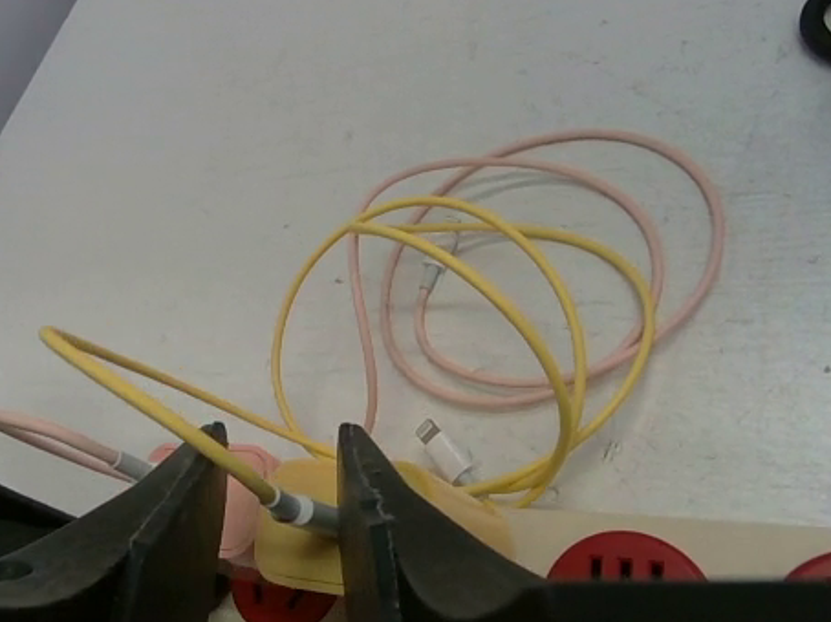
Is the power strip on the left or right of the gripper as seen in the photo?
Right.
